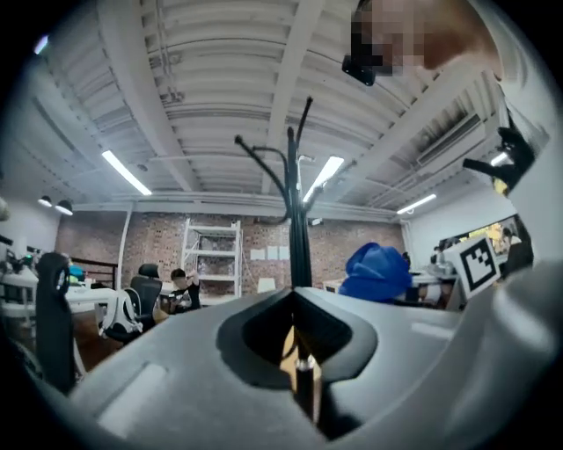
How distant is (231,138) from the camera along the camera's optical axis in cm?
154.6

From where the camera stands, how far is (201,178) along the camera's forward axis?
2281mm

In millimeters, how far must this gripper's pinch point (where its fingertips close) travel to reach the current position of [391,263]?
128

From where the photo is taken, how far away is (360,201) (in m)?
3.071

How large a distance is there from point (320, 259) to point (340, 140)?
7.329ft

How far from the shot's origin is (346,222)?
3.127 meters

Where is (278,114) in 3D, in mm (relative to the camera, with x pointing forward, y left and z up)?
(1142, 65, 1129)

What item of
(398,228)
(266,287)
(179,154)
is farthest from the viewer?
(398,228)

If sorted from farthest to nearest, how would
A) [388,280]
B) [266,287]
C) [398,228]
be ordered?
[398,228]
[266,287]
[388,280]

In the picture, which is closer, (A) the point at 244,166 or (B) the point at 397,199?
(A) the point at 244,166

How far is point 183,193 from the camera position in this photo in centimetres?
212.1

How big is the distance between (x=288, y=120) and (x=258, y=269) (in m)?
2.401

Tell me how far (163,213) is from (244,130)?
254.9cm

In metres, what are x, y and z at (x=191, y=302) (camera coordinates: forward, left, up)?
(1.187, 1.054, -0.895)

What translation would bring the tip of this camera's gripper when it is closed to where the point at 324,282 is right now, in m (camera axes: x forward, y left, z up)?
(2.425, -0.801, -1.156)

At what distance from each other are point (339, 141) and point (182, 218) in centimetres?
320.1

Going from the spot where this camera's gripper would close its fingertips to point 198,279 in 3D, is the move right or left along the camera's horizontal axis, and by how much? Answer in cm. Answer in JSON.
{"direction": "left", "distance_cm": 107.0}

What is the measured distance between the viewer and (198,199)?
239.4cm

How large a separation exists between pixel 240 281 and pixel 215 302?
0.600 m

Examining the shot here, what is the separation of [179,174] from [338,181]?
9.039 ft

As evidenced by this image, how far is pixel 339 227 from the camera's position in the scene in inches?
120.26

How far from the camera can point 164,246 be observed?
2153 millimetres

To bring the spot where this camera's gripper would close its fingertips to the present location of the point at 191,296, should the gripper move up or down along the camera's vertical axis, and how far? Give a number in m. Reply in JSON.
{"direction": "down", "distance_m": 0.801}

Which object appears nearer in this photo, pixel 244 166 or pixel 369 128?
pixel 369 128

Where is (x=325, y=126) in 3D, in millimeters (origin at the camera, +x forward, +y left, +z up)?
(1391, -499, 1215)

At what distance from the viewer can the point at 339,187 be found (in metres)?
2.472

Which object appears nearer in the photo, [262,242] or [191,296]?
[191,296]
